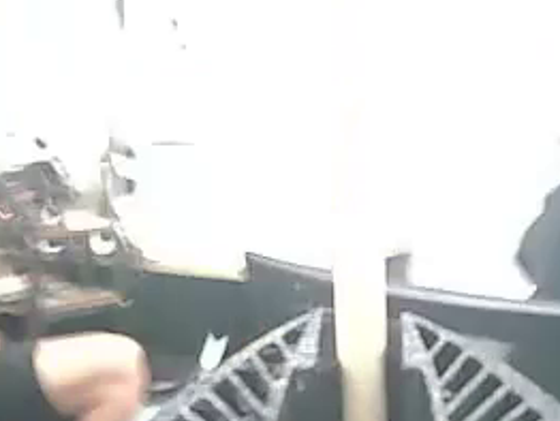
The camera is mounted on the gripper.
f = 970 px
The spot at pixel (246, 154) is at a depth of 2.73 meters.
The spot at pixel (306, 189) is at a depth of 2.58 meters.
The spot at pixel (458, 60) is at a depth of 2.27 meters.
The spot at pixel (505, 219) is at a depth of 2.20 meters.
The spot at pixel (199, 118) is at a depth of 2.85 meters.
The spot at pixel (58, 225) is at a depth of 2.16 meters.
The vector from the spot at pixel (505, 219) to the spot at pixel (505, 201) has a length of 0.04 meters.
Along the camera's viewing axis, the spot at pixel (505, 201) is 2.19 meters out.
